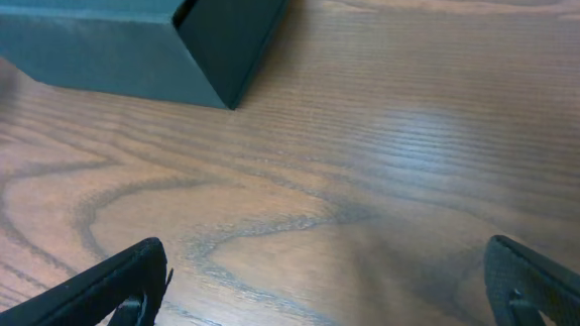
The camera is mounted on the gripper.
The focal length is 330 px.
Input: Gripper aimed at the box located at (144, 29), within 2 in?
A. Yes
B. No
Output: B
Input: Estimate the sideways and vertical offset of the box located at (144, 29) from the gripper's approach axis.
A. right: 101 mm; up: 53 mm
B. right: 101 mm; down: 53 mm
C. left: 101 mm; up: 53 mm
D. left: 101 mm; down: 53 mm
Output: C
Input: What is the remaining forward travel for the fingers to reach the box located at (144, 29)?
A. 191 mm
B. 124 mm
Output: B
